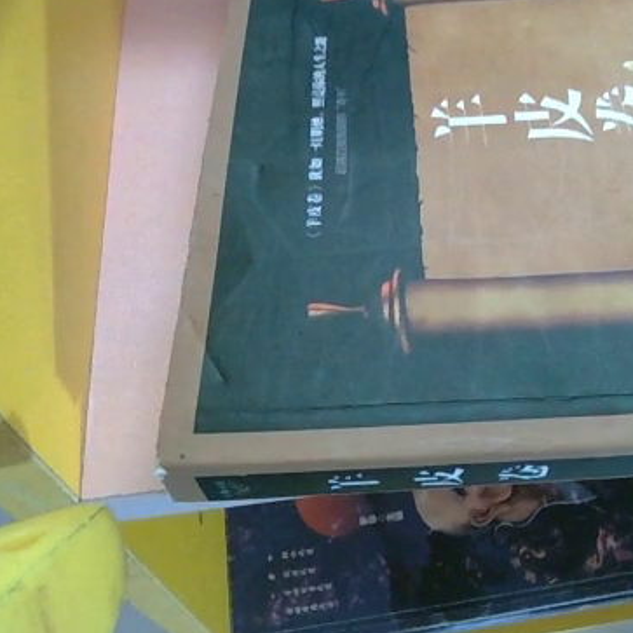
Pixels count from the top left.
Centering the tool tip on the book near (571, 196) calls for a sideways translation of 3.4 centimetres to the right.
According to the wrist camera, the book near (571, 196) sits relative to the claw's center line at 2.9 centimetres up.
Along the gripper's pointing direction, the book near (571, 196) lies ahead of the fingertips by 5.8 centimetres.
